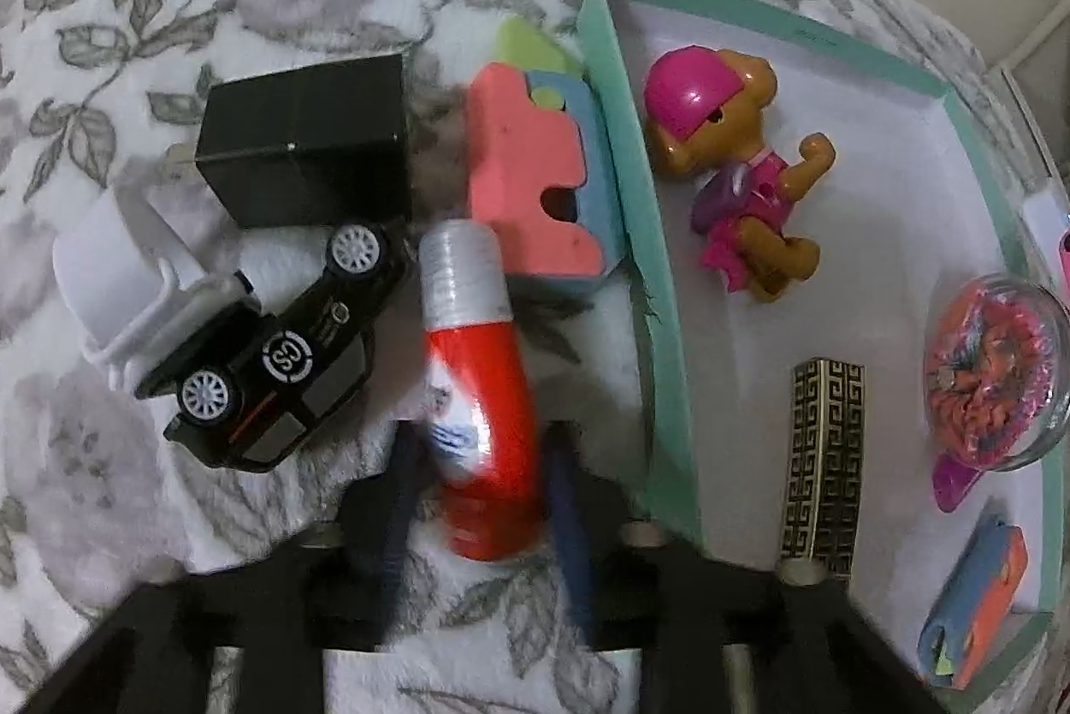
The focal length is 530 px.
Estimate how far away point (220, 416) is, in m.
0.097
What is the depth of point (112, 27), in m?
0.165
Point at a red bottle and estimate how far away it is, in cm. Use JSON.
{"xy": [484, 434], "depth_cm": 10.9}
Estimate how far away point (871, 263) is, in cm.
16.5
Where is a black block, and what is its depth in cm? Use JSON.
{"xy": [308, 145], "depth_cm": 11.0}
